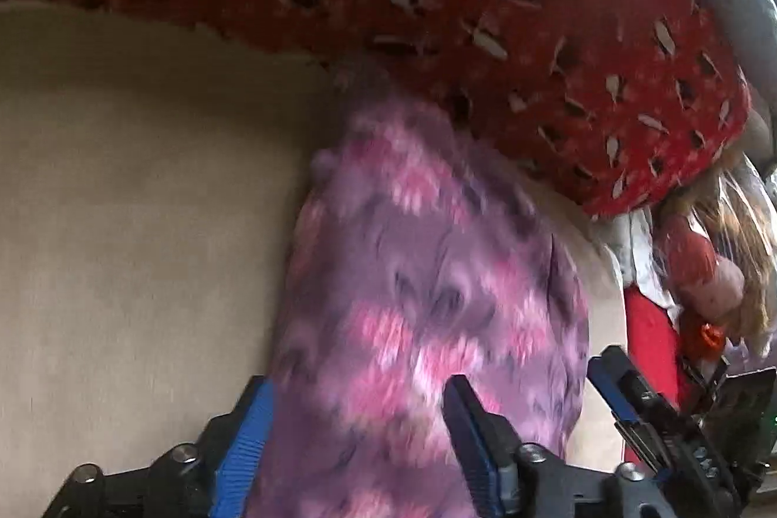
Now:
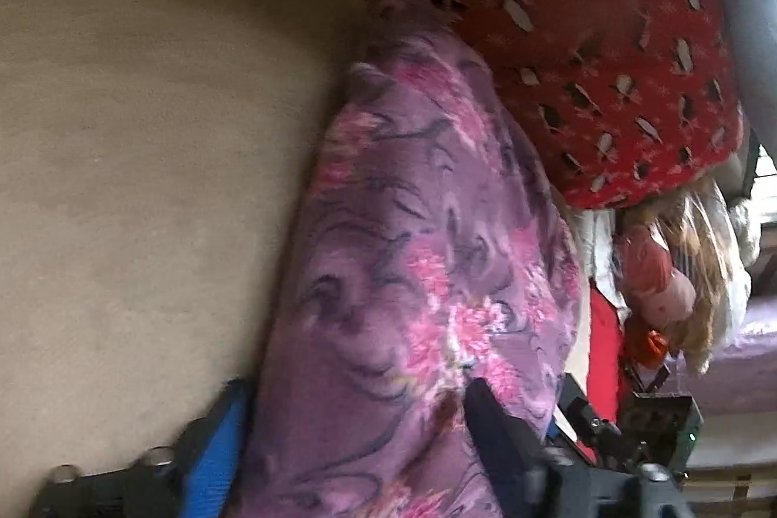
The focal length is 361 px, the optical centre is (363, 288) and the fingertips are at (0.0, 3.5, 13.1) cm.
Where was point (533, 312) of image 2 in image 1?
[519, 342]
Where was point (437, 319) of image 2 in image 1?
[396, 366]
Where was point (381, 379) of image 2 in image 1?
[332, 422]
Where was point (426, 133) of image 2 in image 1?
[362, 212]
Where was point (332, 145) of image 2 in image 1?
[297, 237]
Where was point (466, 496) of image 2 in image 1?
[456, 512]
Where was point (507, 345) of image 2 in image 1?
[487, 376]
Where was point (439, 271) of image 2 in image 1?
[394, 327]
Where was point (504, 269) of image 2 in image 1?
[485, 306]
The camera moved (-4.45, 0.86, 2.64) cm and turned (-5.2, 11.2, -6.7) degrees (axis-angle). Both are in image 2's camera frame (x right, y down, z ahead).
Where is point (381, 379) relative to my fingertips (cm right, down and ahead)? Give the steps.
Match in image 1: (332, 422)
Lens distortion: small
Without the rotation = (332, 422) rotated by (5.2, -11.2, 6.7) degrees = (247, 382)
Disparity in x = 247 - 381 = -134 px
Pixels from centre = 247 - 363 = -116 px
Depth = (focal length × move right - pixels from centre × move ahead) / disparity = (361 × (-4.45) - (-116) × 2.64) / (-134) = (-1606.45 - (-306.24)) / (-134) = -1300.21 / (-134) = 9.7 cm
Right of the camera = (x - centre x) × depth / focal length = (381 - 363) × 9.7 / 361 = 0.5 cm
Down from the camera = (y - centre y) × depth / focal length = (379 - 288) × 9.7 / 361 = 2.4 cm
Offset = (right, down, depth) - fingertips = (0.5, 2.4, 9.7) - (0.0, 3.5, 13.1) = (0.5, -1.1, -3.4) cm
Is that point where the fingertips would close? no
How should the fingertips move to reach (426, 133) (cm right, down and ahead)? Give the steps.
Match in image 1: (362, 212)
Lens distortion: small
Without the rotation = (362, 212) rotated by (5.2, -11.2, 6.7) degrees = (301, 171)
Disparity in x = 301 - 426 = -125 px
Pixels from centre = 301 - 363 = -62 px
Depth = (focal length × move right - pixels from centre × move ahead) / disparity = (361 × (-4.45) - (-62) × 2.64) / (-125) = (-1606.45 - (-163.68)) / (-125) = -1442.77 / (-125) = 11.5 cm
Right of the camera ≈ 2.2 cm
Down from the camera ≈ -5.4 cm
Offset = (right, down, depth) - fingertips = (2.2, -5.4, 11.5) - (0.0, 3.5, 13.1) = (2.2, -8.9, -1.6) cm
Is that point where the fingertips would close? no
